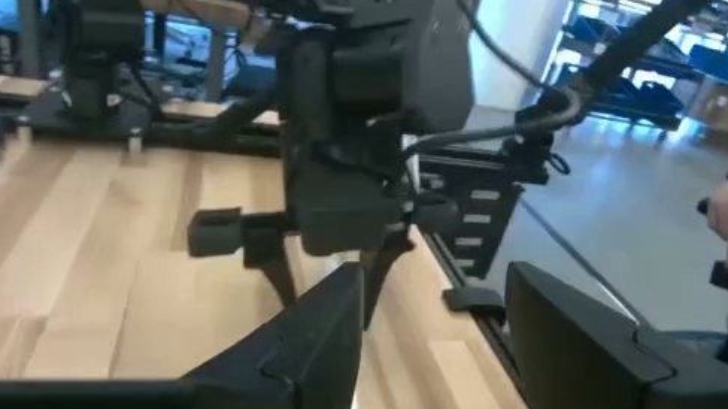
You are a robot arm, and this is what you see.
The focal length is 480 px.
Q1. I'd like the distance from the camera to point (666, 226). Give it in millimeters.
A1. 3015 mm

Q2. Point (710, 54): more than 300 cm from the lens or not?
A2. yes

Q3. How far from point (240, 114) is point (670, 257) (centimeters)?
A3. 279.9 cm

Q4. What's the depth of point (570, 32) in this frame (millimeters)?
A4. 3892 mm

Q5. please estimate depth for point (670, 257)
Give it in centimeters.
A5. 262.1 cm

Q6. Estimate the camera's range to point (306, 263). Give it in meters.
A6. 0.448 m

